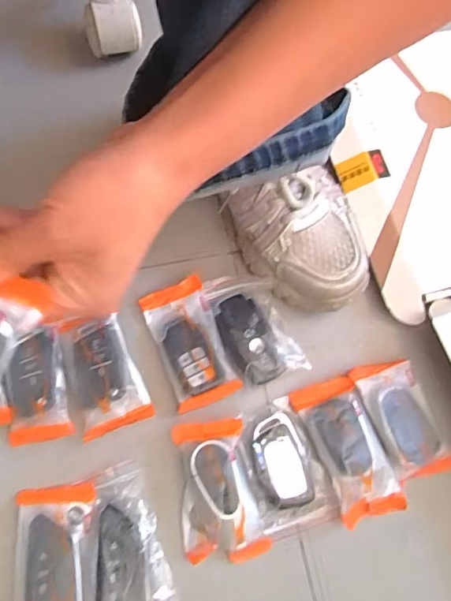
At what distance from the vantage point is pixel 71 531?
34.0cm

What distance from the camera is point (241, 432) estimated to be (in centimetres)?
36.6

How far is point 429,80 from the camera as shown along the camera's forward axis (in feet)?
1.54

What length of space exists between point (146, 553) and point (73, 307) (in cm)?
21.3

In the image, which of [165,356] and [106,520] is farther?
[165,356]

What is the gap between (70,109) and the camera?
0.49 meters

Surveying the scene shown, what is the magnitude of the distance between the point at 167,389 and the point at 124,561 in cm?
12.3

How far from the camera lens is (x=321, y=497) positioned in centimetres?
37.1

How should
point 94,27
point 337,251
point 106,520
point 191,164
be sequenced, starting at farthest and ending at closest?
1. point 94,27
2. point 337,251
3. point 106,520
4. point 191,164

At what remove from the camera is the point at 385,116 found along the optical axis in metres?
0.45

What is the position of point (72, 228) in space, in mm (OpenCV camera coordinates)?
(-64, -30, 202)

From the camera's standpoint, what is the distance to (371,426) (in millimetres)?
382

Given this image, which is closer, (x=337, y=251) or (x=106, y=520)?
(x=106, y=520)

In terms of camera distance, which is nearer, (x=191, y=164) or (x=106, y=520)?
(x=191, y=164)

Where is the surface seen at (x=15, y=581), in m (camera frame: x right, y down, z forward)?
(-0.144, 0.193, 0.331)

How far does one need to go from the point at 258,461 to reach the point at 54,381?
0.16 meters

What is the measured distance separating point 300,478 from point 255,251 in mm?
182

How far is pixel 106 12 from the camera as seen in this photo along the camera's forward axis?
430 mm

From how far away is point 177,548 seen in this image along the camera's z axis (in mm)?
349

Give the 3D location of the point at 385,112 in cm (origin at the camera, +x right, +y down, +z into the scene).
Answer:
(14.8, -17.5, 44.7)

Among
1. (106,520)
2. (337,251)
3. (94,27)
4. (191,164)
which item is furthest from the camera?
(94,27)

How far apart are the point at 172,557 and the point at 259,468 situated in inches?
3.46

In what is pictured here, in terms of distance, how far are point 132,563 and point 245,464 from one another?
10.3 cm
